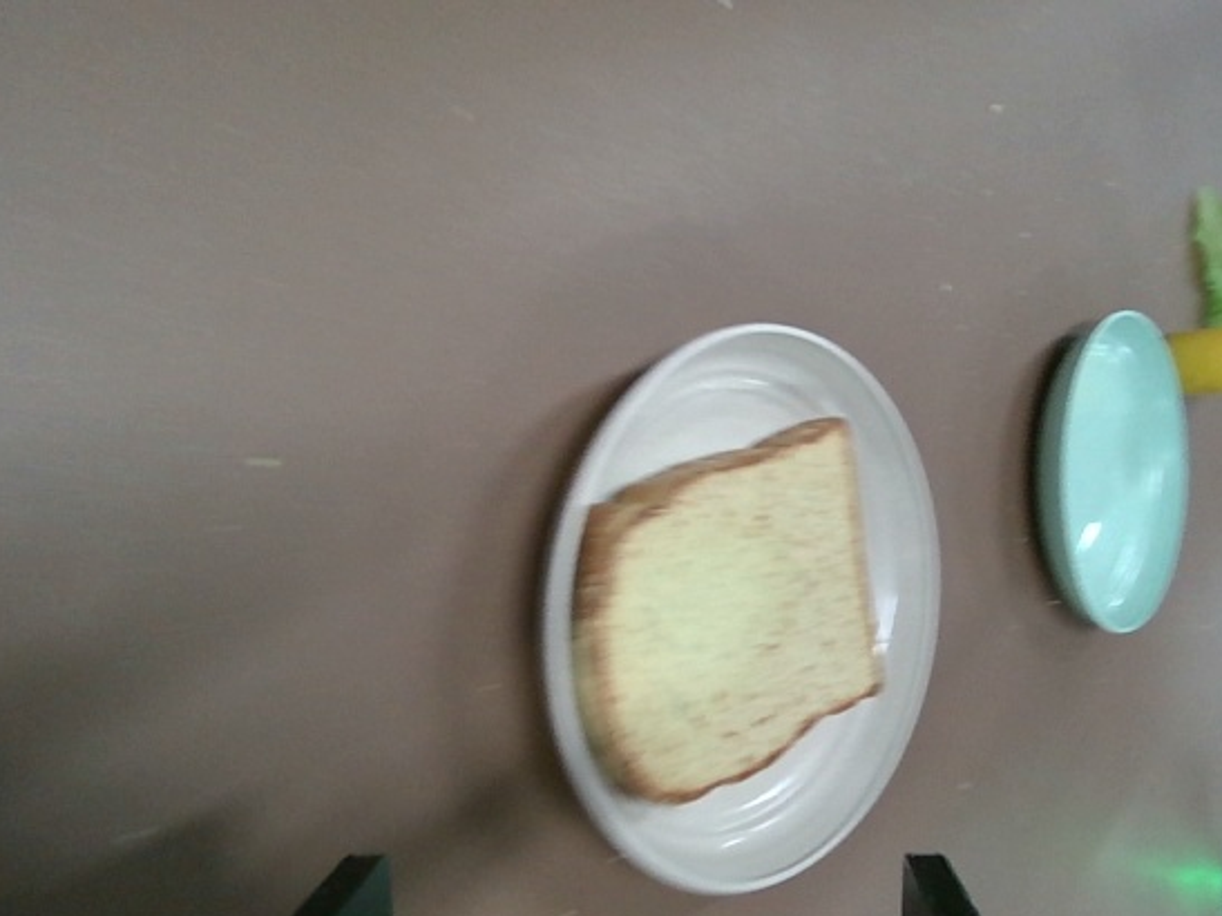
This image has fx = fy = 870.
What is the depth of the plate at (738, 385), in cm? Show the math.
Physical size ≈ 20.3 cm
Edges: (740, 327), (740, 892)
Size in pixels = 892 - 327 = 565 px
Distance from the camera = focal length * physical size / size in pixels = 870 * 20.3 / 565 = 31.3 cm
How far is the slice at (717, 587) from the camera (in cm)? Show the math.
Physical size ≈ 11.4 cm
Edges: (701, 459), (742, 778)
Size in pixels = sqrt((742 - 701)^2 + (778 - 459)^2) = 322 px
Distance from the camera = focal length * physical size / size in pixels = 870 * 11.4 / 322 = 30.8 cm
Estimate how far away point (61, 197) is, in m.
0.19
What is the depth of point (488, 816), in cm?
26.5
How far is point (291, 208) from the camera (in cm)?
22.0
